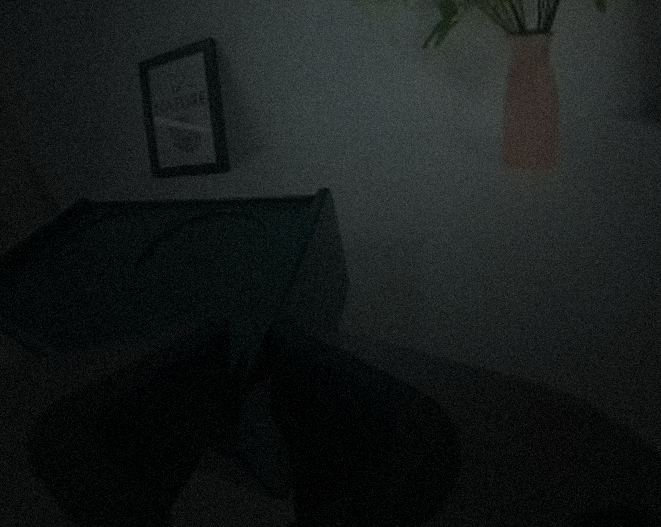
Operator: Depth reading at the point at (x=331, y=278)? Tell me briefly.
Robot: Approximately 7.0 inches.
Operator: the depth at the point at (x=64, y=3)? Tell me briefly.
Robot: Depth: 12.5 inches.
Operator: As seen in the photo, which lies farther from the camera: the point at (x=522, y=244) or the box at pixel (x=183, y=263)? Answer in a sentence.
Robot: The more distant is the point at (x=522, y=244).
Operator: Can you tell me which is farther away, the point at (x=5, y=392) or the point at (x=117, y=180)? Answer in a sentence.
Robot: My answer is the point at (x=117, y=180).
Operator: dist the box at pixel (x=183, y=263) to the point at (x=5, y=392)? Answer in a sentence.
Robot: My estimate is 4.5 inches.
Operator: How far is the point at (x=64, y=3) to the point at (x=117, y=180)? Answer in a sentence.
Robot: That's roughly 14.7 inches.
